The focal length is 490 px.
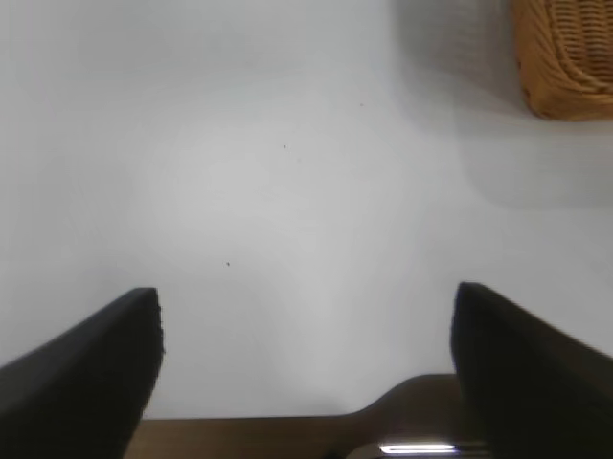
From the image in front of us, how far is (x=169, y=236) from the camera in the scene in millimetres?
336

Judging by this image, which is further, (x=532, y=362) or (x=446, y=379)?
(x=446, y=379)

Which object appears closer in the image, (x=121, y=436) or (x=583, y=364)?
(x=583, y=364)

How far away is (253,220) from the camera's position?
0.342 meters

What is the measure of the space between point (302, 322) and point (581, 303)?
0.189 meters

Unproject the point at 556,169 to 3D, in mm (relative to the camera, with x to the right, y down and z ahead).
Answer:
(178, -34, 363)

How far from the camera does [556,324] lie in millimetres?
330

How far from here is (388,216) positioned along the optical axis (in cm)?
34.7

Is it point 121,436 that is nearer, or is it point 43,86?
point 121,436

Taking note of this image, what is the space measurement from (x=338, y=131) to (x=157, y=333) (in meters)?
0.266

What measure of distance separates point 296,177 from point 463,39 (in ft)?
0.578

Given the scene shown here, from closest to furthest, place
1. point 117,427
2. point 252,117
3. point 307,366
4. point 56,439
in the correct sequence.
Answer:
point 56,439
point 117,427
point 307,366
point 252,117

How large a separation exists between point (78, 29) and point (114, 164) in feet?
0.392

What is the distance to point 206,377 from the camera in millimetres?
311

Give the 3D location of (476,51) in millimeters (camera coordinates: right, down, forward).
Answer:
(128, -130, 390)

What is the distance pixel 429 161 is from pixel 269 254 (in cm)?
13.5

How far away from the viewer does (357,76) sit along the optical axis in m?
0.380

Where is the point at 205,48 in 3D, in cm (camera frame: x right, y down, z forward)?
(-8.2, -13.0, 38.2)

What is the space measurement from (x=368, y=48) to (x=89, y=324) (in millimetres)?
339

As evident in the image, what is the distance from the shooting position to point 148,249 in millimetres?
333

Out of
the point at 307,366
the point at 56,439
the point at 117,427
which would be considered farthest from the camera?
the point at 307,366

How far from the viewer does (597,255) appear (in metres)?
0.348

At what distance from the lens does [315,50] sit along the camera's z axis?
385 mm
